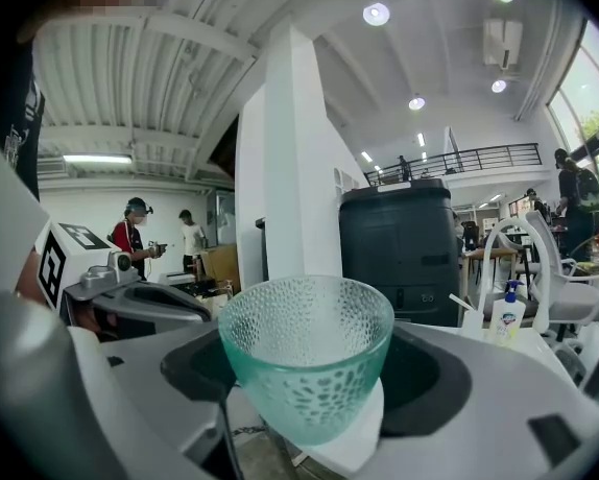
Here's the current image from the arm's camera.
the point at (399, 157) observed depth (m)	4.829
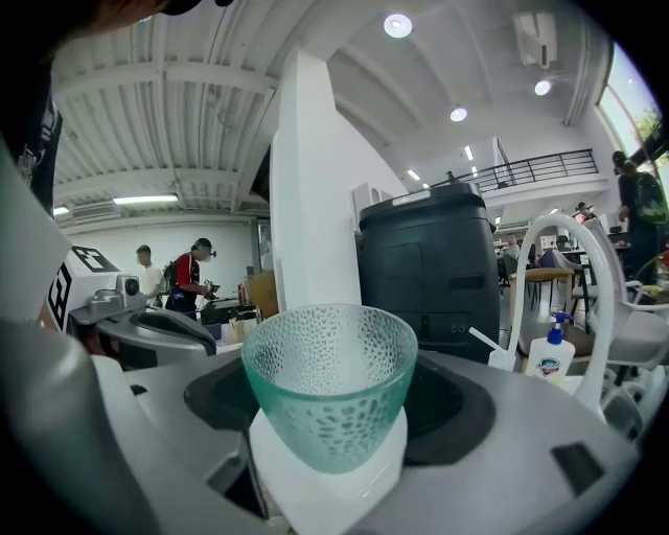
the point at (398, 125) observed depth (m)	3.247
